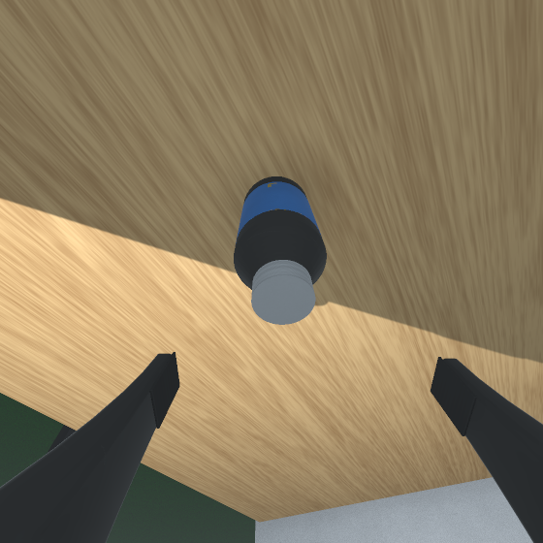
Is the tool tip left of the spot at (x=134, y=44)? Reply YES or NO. NO.
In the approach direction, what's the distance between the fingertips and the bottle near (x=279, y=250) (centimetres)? About 4.1 centimetres.
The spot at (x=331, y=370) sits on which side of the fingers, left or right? Right.
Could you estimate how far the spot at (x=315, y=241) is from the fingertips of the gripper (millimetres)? About 67 millimetres.
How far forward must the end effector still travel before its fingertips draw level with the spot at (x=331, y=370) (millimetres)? About 200 millimetres.
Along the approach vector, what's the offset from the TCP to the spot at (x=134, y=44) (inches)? About 4.3 inches.
